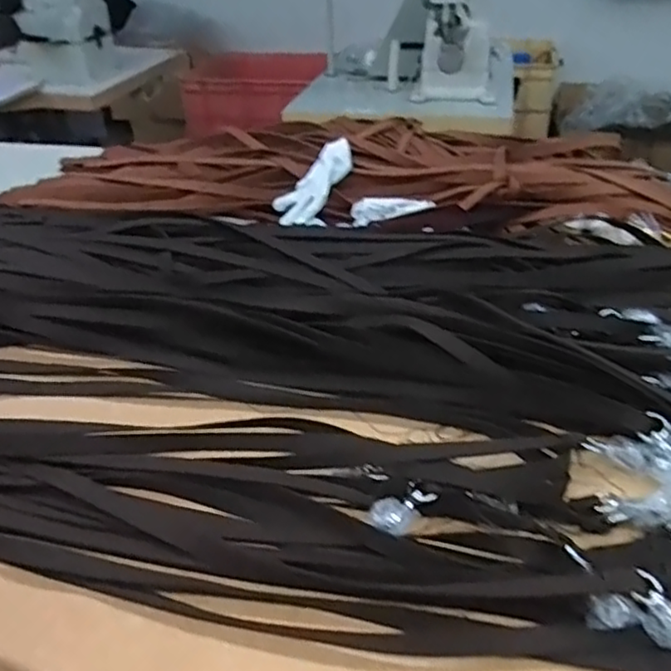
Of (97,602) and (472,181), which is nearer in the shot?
(97,602)

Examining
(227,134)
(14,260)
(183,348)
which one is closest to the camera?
(183,348)

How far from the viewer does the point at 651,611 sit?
388 mm

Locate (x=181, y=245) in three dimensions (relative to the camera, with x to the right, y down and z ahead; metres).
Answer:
(-0.187, -0.109, 0.797)

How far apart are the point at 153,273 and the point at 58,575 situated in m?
0.344

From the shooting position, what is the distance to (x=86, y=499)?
51.8cm

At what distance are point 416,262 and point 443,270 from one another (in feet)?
0.121

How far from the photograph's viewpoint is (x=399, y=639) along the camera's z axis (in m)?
0.408

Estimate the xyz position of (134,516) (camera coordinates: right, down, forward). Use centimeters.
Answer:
(-15.4, 13.9, 50.4)

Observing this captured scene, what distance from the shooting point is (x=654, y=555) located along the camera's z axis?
1.449 feet

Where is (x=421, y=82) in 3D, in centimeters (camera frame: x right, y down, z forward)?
(19.3, -56.8, 147.5)

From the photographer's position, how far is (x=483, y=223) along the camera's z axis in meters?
0.836

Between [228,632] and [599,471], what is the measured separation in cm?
30.7

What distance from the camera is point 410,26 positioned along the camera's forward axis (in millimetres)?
1507

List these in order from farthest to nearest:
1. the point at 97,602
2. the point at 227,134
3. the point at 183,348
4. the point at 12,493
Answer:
the point at 227,134 > the point at 183,348 > the point at 12,493 > the point at 97,602

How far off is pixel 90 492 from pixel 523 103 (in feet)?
8.258

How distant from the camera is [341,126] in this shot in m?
1.028

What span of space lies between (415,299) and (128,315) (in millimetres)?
293

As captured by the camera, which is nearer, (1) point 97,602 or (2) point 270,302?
(1) point 97,602

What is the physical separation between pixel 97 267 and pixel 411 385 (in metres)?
0.401

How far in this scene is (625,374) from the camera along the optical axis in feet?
1.778

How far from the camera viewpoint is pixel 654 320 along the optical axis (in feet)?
1.961

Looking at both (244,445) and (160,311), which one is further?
(160,311)
